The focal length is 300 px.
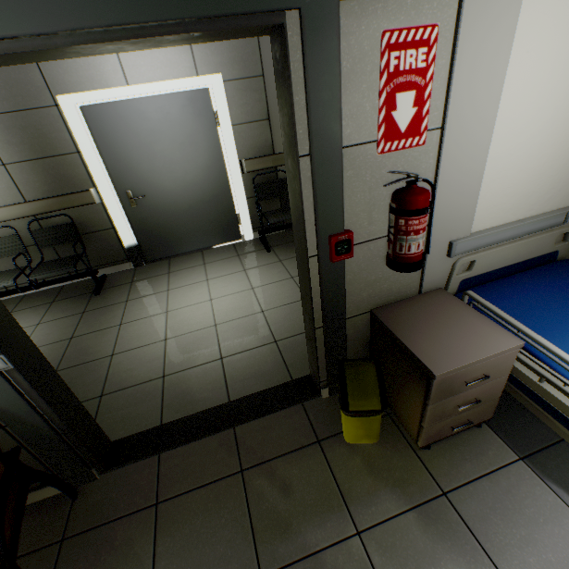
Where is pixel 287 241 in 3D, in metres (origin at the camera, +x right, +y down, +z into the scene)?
(0.04, -0.64, 4.53)

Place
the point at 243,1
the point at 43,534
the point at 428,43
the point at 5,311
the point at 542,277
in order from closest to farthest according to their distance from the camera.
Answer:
the point at 243,1 < the point at 428,43 < the point at 5,311 < the point at 43,534 < the point at 542,277

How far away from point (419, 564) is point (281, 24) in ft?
7.54

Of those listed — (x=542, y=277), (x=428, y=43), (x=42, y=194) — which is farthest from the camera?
(x=42, y=194)

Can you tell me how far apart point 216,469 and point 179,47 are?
4281 mm

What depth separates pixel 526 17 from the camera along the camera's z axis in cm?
131

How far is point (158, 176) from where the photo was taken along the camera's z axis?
3990 millimetres

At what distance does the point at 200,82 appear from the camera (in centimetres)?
364

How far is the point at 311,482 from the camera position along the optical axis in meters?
1.67

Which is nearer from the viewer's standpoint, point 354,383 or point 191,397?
point 354,383

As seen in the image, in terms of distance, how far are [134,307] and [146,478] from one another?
214 cm

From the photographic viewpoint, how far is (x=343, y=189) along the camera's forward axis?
1.43 m

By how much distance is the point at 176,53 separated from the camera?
3.47 metres

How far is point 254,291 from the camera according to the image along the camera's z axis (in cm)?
345

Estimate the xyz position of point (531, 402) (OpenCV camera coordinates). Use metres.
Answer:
(1.27, 0.61, 1.52)

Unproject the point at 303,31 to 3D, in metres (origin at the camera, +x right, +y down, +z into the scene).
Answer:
(0.07, -0.90, 1.07)

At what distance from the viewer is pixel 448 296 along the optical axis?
5.96ft

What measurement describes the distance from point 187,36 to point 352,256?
3.70 feet

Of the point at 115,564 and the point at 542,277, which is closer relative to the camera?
the point at 115,564

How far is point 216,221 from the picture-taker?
14.8 ft

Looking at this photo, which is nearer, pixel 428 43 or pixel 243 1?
pixel 243 1

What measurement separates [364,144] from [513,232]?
3.96 feet

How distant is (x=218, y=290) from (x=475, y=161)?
2801mm
